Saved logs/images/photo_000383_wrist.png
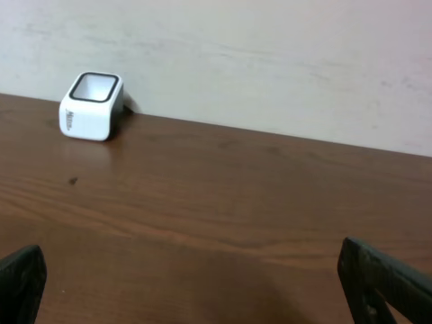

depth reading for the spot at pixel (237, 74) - 56.3 centimetres
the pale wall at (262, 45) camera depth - 53.5 centimetres
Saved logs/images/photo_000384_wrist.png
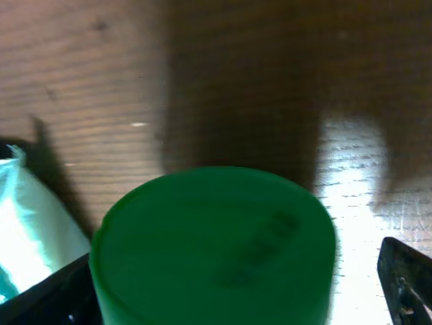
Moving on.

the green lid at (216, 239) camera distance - 7.5 centimetres
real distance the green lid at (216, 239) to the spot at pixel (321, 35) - 6.5 centimetres
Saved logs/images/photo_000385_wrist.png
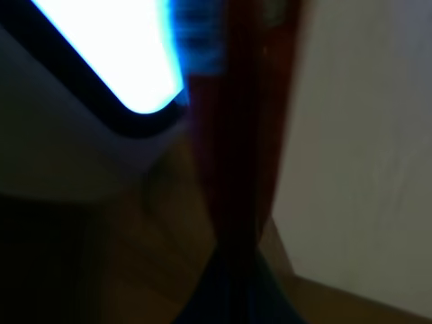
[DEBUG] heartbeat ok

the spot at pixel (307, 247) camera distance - 47.9 centimetres
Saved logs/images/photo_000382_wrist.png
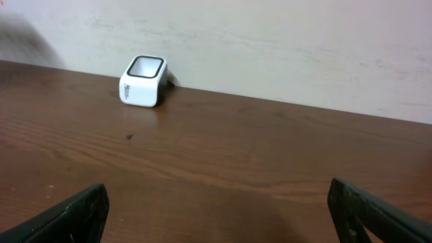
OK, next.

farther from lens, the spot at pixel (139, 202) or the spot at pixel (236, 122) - The spot at pixel (236, 122)
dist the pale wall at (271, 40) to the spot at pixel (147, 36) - 31.8 centimetres
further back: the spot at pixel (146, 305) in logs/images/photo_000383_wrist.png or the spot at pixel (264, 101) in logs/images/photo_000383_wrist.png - The spot at pixel (264, 101) in logs/images/photo_000383_wrist.png
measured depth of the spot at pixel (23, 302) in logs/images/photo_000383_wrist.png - 7.9 centimetres
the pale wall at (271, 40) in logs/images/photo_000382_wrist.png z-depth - 53.2 centimetres
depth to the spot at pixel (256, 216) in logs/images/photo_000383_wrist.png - 37.9 centimetres
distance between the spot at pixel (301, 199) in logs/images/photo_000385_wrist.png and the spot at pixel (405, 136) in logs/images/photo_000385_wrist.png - 16.4 centimetres
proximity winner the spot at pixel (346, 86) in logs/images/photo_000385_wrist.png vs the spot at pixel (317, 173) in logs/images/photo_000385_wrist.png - The spot at pixel (346, 86) in logs/images/photo_000385_wrist.png
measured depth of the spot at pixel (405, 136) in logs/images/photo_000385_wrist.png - 20.4 centimetres
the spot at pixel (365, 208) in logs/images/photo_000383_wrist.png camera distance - 43.4 centimetres
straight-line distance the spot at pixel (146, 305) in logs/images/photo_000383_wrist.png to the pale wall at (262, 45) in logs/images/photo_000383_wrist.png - 46.3 centimetres
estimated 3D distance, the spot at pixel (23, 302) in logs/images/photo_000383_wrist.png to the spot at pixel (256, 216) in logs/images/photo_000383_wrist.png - 32.0 centimetres
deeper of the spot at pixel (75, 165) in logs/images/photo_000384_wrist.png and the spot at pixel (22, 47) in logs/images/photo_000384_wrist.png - The spot at pixel (75, 165) in logs/images/photo_000384_wrist.png
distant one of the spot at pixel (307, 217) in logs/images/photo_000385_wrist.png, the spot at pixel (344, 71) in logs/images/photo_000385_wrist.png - The spot at pixel (307, 217) in logs/images/photo_000385_wrist.png
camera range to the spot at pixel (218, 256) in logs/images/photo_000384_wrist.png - 7.1 centimetres
